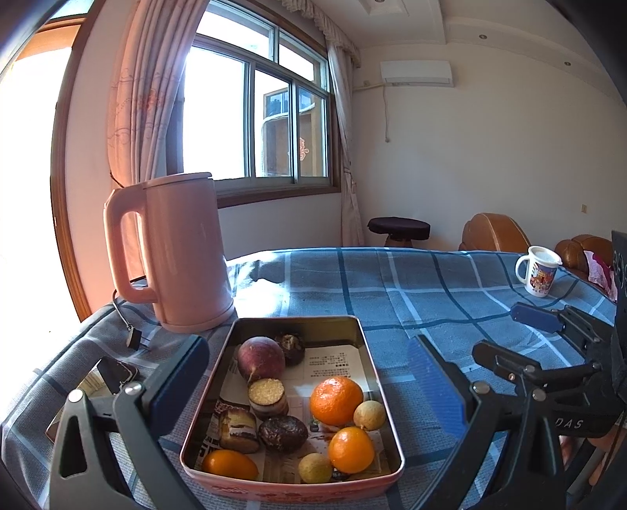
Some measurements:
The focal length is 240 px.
pixel <314, 407> distance to camera: 17.9 cm.
range pixel <351, 80> to pixel <314, 407>: 293.6 cm.
sensor-to-pixel <217, 83> distance: 102.0 cm.
measured depth of pixel <351, 80>: 203.6 cm.
camera depth of pixel <457, 237>: 215.4 cm.
camera range gap pixel <381, 185> over pixel <314, 250>: 193.3 cm.
pixel <307, 379> camera depth: 24.2 cm.
Euclidean distance pixel <457, 237> to pixel <381, 185>: 100.2 cm.
